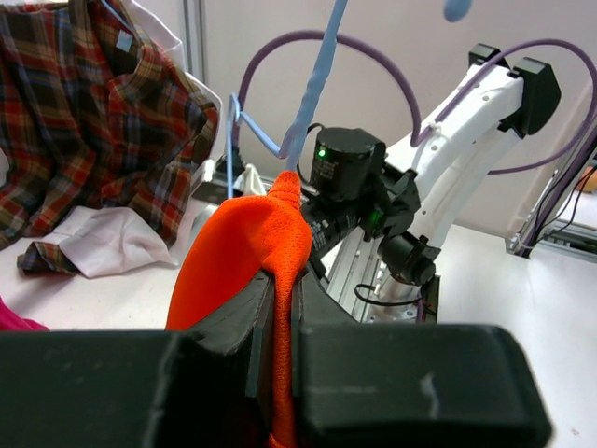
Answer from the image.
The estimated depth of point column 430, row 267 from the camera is 0.553 m.
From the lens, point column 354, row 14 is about 0.660 m away.
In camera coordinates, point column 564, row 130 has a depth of 0.664 m.
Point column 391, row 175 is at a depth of 0.407 m.
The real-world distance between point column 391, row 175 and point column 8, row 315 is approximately 0.373 m.
